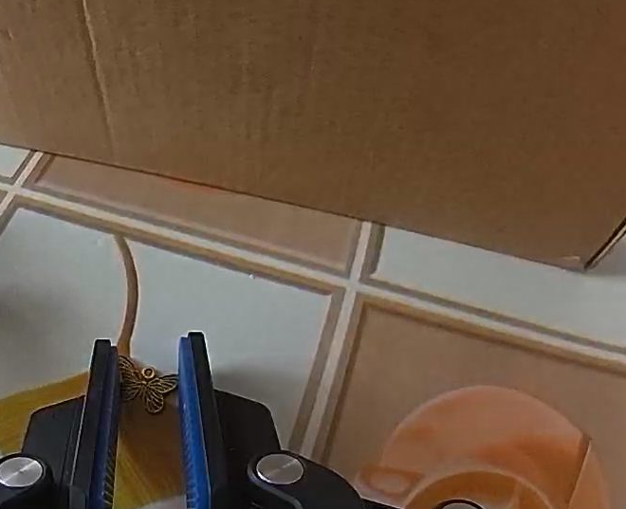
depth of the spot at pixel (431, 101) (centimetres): 16.0
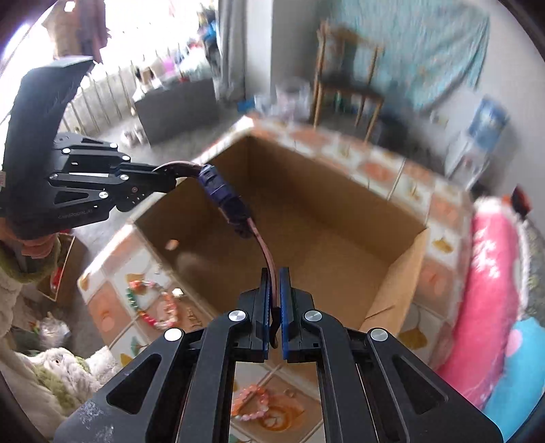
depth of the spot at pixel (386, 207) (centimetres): 24.6
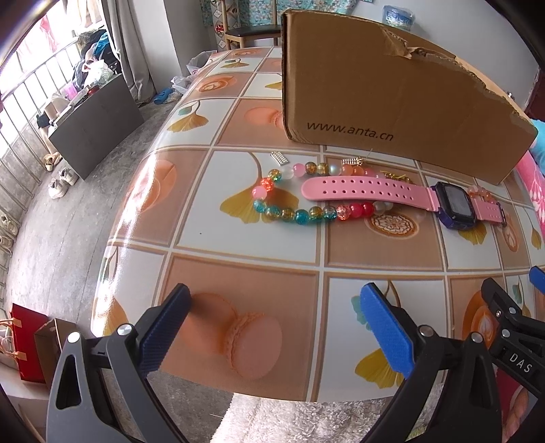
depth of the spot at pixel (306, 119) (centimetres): 15.3
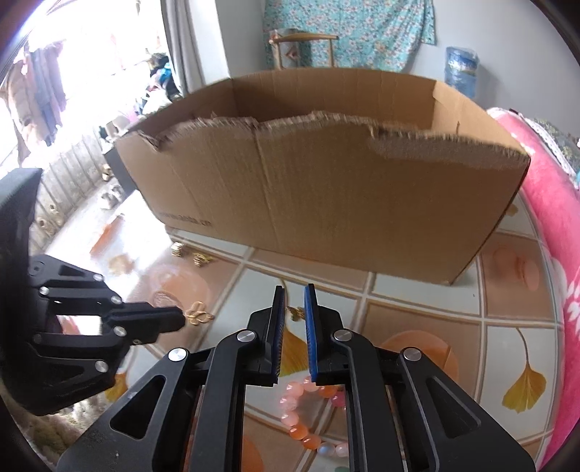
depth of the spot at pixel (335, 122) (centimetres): 8.6
